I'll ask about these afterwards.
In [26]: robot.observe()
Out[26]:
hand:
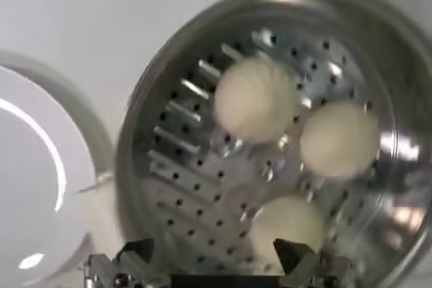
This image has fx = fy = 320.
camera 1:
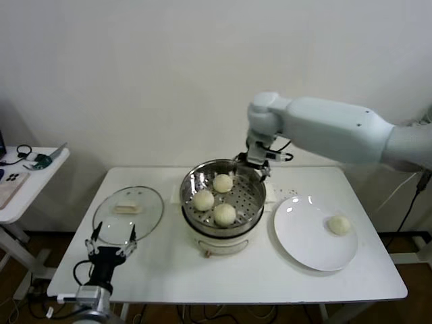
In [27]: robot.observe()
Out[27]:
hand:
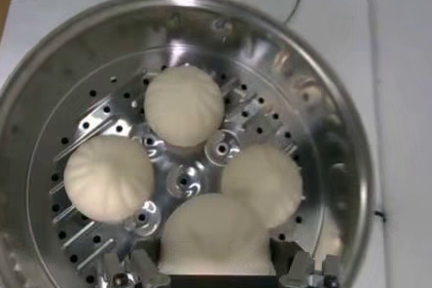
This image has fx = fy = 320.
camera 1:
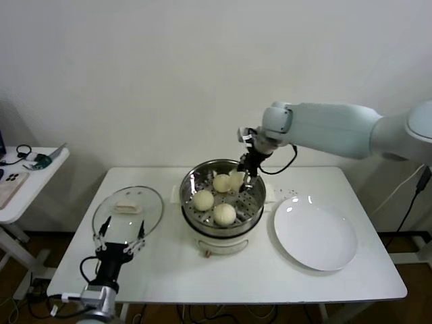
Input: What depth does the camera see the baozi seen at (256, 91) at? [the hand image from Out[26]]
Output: About 26.0 centimeters
